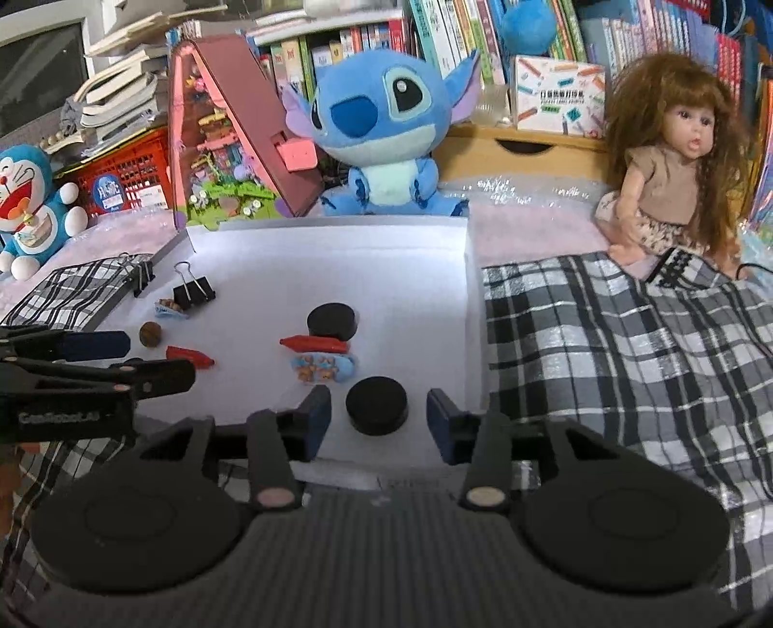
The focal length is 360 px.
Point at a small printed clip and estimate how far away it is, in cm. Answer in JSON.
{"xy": [321, 366], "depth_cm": 20.8}
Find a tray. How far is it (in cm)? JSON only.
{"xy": [337, 241], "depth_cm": 32.4}
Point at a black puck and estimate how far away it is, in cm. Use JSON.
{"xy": [378, 405], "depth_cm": 18.5}
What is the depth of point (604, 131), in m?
0.350
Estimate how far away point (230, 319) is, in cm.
26.3
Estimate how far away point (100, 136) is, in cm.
41.9
